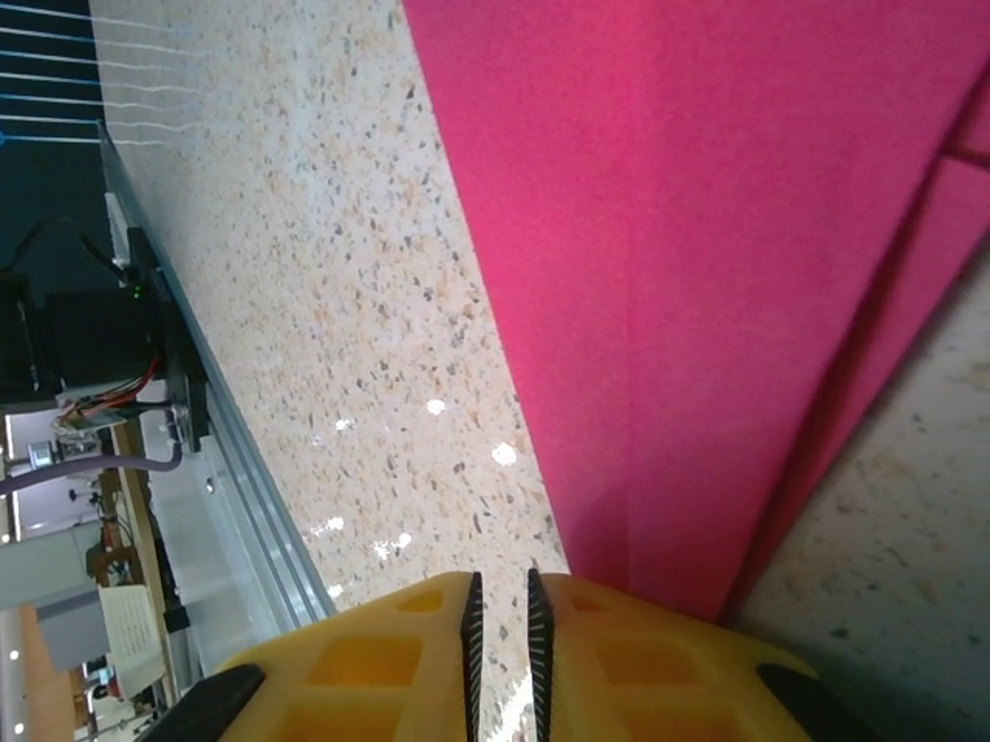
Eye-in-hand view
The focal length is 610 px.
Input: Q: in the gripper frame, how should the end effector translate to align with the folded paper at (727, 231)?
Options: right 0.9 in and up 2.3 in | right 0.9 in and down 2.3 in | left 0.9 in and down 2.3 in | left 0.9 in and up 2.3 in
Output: right 0.9 in and up 2.3 in
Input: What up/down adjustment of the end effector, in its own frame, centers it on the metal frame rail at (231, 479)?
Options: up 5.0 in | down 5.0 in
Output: down 5.0 in
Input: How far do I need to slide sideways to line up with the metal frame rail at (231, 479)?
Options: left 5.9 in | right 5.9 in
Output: left 5.9 in
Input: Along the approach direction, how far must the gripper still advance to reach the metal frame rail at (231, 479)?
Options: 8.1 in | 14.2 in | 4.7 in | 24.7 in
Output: 8.1 in
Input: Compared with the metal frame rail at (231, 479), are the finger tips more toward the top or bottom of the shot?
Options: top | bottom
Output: bottom
